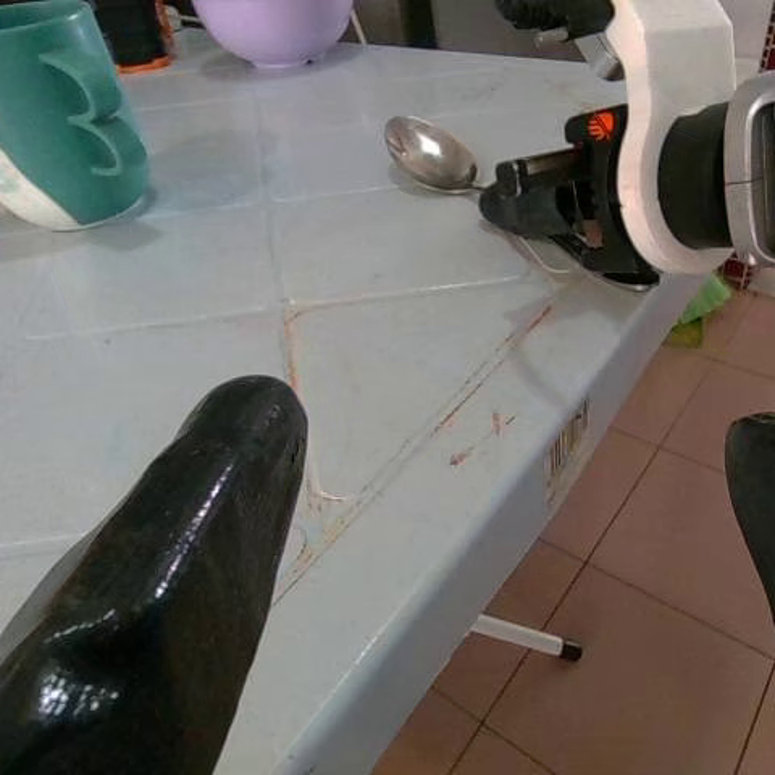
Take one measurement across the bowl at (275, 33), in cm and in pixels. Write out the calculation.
Actual span ≈ 10.9 cm
Opposite edges: (210, 33), (341, 33)
Apparent span = 341 − 210 = 131 px
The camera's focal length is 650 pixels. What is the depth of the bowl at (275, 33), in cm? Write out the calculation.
Distance = focal length × actual span ÷ apparent span = 650 × 10.9 ÷ 131 = 54.1 cm
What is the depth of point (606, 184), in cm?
22.4
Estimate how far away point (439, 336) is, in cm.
24.7
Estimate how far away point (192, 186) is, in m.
0.377
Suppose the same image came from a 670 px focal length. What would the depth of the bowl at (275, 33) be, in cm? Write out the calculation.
Distance = focal length × actual span ÷ apparent span = 670 × 10.9 ÷ 131 = 55.7 cm
